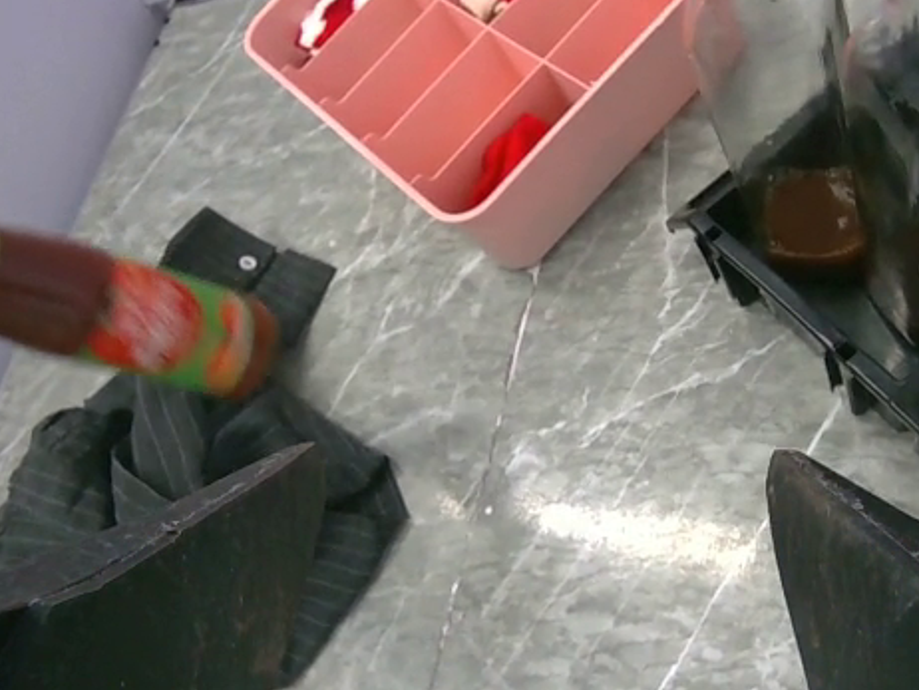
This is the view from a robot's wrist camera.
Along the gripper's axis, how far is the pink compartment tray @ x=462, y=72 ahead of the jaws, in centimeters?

approximately 40.4 cm

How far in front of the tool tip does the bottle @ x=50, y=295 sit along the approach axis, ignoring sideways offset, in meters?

approximately 0.136 m

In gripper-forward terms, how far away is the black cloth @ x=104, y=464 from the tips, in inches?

approximately 6.6 in

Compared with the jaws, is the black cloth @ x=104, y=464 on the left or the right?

left

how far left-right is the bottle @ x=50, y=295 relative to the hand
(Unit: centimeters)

left 20.1 cm

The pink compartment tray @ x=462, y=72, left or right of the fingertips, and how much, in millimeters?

left 68 mm

